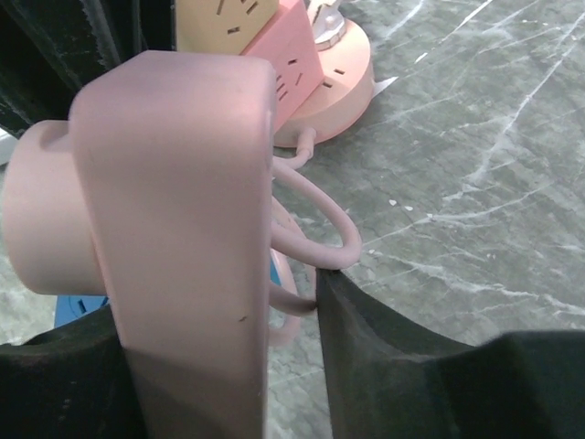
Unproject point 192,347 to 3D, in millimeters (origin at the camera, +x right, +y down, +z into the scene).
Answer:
(-18, 23, 72)

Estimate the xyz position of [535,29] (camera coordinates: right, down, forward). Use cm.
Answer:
(17.1, -13.4, 28.6)

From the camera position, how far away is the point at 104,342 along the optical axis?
0.230ft

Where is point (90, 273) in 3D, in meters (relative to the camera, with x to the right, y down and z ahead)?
(-0.036, 0.010, 0.069)

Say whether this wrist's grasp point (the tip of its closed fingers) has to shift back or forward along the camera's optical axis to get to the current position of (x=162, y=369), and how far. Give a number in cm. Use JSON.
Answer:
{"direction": "back", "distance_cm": 7.4}

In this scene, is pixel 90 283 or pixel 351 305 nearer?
pixel 90 283

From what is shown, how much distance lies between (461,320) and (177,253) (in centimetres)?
20.9

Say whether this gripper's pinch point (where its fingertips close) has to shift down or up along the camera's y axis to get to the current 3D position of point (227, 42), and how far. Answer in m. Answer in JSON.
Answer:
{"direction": "up", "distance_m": 0.089}

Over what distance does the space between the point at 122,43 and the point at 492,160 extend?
238 millimetres

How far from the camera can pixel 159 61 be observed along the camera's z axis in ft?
0.220

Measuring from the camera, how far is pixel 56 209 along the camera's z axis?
0.209ft

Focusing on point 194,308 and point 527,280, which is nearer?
point 194,308

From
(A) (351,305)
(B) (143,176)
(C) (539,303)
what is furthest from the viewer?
(C) (539,303)

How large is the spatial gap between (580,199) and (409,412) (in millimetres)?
243

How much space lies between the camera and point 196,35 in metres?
0.146

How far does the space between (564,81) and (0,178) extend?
0.440m

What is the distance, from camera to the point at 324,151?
281 millimetres

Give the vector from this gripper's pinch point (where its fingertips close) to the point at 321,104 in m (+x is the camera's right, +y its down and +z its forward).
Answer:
(0.032, -0.090, 0.103)

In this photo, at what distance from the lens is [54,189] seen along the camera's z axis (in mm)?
64

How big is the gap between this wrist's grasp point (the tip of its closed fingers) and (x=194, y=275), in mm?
86

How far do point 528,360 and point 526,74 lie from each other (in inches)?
11.80

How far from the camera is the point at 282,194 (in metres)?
0.275

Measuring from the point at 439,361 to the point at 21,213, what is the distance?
0.219 feet

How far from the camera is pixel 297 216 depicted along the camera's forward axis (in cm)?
26.8

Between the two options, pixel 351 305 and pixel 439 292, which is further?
pixel 439 292

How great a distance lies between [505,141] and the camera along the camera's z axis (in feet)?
0.858

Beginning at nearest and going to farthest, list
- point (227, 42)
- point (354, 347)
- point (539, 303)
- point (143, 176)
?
point (143, 176) → point (354, 347) → point (227, 42) → point (539, 303)
